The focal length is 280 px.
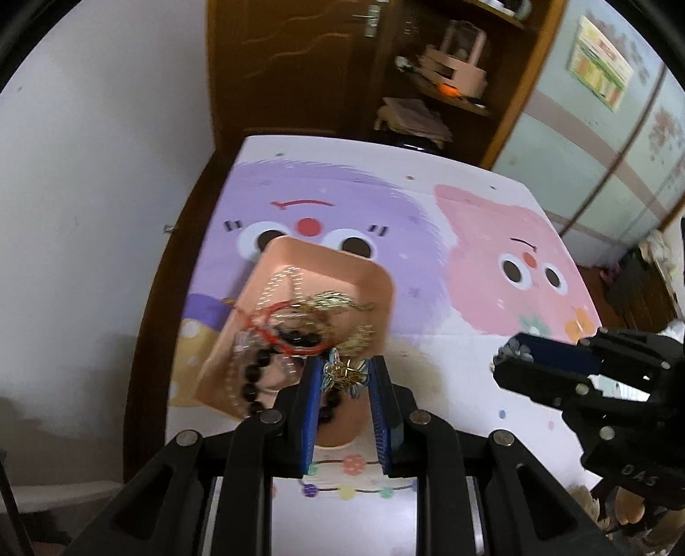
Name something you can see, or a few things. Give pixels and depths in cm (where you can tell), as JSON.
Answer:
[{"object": "red cord", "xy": [275, 337]}, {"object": "black bead bracelet", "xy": [256, 373]}, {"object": "table", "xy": [454, 373], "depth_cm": 25.9}, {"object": "pale wardrobe", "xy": [610, 139]}, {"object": "brown door", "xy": [287, 60]}, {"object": "pink tray", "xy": [342, 270], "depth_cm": 28.7}]

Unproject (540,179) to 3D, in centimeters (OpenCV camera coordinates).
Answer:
(90.5, -47.1, 96.6)

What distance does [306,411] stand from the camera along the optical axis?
0.081m

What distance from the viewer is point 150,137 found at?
715 mm

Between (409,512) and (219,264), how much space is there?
323 millimetres

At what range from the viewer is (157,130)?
29.31 inches

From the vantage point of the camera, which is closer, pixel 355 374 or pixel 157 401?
pixel 355 374

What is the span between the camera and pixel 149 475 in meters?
0.045

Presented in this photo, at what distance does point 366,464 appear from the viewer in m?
0.197

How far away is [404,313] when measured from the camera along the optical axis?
0.958 feet

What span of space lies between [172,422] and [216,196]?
1313mm

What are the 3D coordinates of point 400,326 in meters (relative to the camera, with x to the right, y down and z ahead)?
(0.061, 0.050, 0.282)

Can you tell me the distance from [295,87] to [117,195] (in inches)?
41.58

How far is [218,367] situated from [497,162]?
3.809ft

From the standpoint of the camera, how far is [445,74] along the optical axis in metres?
0.809

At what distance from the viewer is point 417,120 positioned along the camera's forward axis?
1.103m

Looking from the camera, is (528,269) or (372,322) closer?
(372,322)
